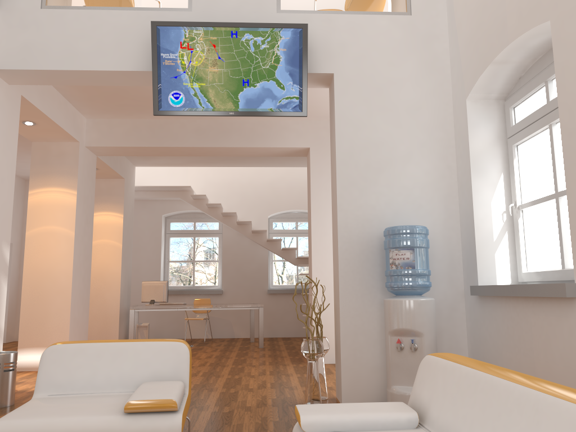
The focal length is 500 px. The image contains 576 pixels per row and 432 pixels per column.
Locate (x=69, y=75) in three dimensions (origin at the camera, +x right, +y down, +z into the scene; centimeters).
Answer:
(-205, -132, 468)

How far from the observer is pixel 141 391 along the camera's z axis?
2.74 metres

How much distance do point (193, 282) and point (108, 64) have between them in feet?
22.9

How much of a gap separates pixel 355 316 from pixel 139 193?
6.99m

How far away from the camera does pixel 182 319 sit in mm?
10508

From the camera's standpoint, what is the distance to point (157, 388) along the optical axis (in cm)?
281

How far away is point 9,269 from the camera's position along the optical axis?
10.2 meters

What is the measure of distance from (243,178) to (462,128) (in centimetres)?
702

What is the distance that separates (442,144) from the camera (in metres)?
4.64

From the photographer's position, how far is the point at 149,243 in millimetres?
10711

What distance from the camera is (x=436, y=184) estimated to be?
4.58 metres

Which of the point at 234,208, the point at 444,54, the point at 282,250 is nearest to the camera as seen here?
the point at 444,54

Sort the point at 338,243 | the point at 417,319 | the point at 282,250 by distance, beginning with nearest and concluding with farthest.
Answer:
the point at 417,319, the point at 338,243, the point at 282,250

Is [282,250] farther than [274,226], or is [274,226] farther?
[274,226]

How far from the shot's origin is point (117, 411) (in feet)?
8.53

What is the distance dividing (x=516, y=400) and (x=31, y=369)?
6282mm

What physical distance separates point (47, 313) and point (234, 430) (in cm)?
398

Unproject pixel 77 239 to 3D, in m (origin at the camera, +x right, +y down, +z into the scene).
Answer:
(-2.82, 0.32, 6.67)

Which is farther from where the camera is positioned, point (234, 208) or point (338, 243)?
point (234, 208)

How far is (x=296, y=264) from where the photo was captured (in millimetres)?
10132

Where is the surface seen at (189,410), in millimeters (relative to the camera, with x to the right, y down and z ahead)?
(-808, 1604, 4104)

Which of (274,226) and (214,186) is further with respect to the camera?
(274,226)

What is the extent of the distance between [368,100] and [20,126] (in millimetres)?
4267
